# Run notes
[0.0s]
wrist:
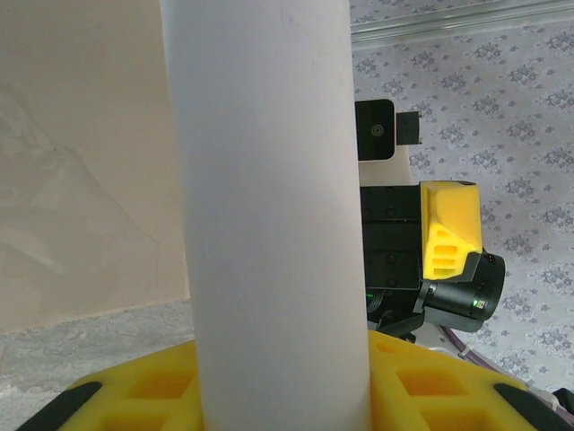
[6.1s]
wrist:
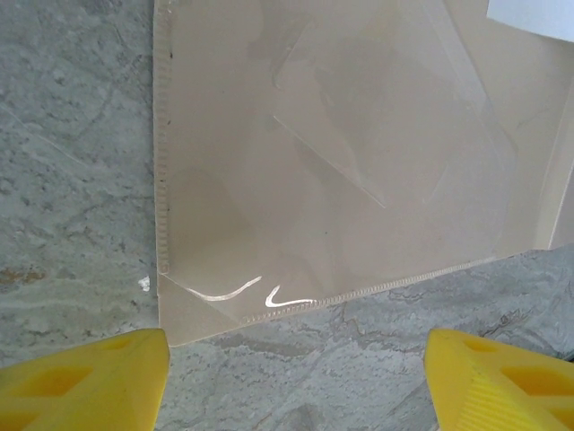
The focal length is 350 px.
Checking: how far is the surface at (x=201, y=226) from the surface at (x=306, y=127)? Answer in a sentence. The distance is about 4.7 cm.
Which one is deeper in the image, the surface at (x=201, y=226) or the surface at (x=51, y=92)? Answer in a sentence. The more distant is the surface at (x=201, y=226).
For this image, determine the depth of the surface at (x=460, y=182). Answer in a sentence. It's about 17.1 cm away.
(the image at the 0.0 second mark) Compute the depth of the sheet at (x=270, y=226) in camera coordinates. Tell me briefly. Maybe 5.1 cm.
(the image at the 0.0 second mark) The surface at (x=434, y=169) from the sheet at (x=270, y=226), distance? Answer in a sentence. My estimate is 78.9 cm.
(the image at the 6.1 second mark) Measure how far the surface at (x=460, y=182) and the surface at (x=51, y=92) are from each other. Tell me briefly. Roughly 16.5 cm in a straight line.
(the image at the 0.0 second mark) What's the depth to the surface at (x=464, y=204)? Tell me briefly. About 16.5 cm.
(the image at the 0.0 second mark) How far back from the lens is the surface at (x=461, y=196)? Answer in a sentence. I'd estimate 16.4 cm.
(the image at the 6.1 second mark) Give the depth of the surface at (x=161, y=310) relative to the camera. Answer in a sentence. I'd say 10.6 cm.
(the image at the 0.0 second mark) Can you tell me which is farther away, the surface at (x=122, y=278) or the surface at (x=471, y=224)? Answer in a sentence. The surface at (x=122, y=278) lies farther out.
